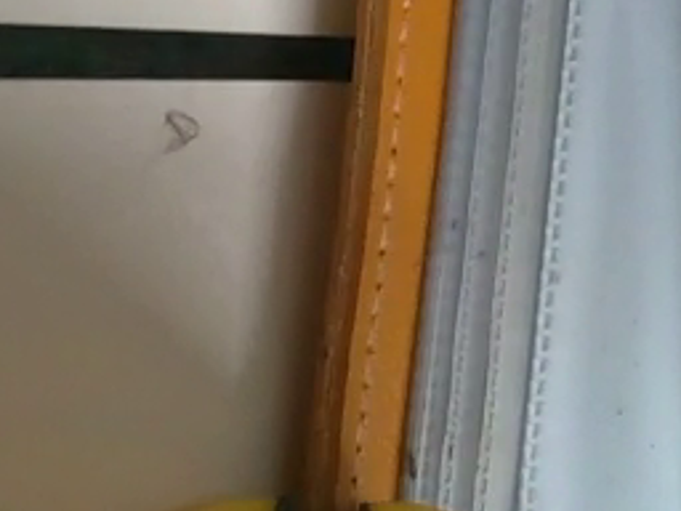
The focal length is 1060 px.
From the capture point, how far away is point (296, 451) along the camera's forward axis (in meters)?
0.100

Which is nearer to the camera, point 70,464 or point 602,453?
point 70,464

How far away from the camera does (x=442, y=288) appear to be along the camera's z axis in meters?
0.096

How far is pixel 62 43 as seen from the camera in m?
0.076

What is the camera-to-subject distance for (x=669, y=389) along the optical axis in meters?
0.117

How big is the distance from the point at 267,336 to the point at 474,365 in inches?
0.77

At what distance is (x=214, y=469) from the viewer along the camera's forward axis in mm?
93

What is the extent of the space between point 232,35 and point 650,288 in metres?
0.053

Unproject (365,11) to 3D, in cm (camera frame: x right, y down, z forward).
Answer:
(0.2, -2.1, 8.9)

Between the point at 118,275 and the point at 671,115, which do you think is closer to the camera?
the point at 118,275

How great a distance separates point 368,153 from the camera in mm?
90

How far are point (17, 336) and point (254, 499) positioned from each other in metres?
0.029

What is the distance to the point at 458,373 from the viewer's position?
9.8 cm

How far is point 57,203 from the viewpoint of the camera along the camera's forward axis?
78 mm

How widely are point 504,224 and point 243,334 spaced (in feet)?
0.085

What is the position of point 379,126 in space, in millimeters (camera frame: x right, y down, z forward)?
(3, -11, 90)

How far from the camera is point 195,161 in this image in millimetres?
86

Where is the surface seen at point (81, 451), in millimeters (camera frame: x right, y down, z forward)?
(-20, 15, 84)

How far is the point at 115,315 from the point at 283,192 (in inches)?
0.74

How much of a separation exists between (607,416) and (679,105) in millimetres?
33
